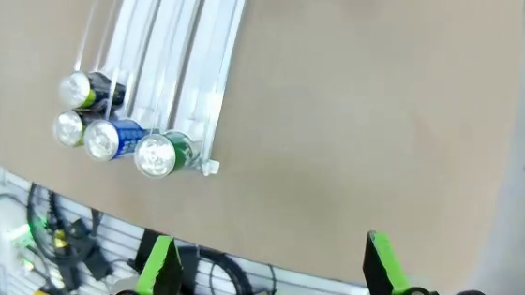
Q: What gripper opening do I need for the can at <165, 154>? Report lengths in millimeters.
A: 47mm
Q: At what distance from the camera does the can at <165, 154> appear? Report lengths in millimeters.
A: 376mm
